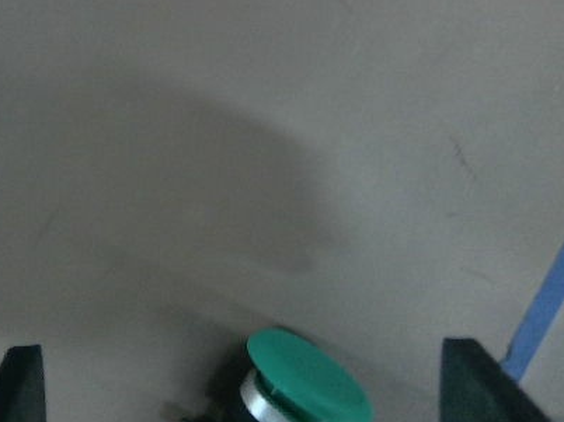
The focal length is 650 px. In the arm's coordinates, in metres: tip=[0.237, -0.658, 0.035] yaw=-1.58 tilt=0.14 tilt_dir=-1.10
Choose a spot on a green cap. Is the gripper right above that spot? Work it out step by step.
Green cap: at (305, 384)
Going straight down, the gripper lands at: (213, 307)
Error right in the image ≈ 0.019 m
Error up in the image ≈ -0.011 m
Image right, in the arm's axes = (cos(yaw), sin(yaw)) = (cos(-1.58), sin(-1.58)) = (-0.009, -1.000)
Image up, in the arm's axes = (-sin(yaw), cos(yaw)) = (1.000, -0.009)
Move = error right · image right + error up · image up = 0.019 · (-0.009, -1.000) + (-0.011) · (1.000, -0.009) = (-0.011, -0.019) m
Goal = tip + move = (0.237, -0.658) + (-0.011, -0.019) = (0.226, -0.677) m
Length of the move = √((-0.011)² + (-0.019)²) = 0.022 m
Lined up (within 0.02 m)? 0.022 ≥ 0.02, so no
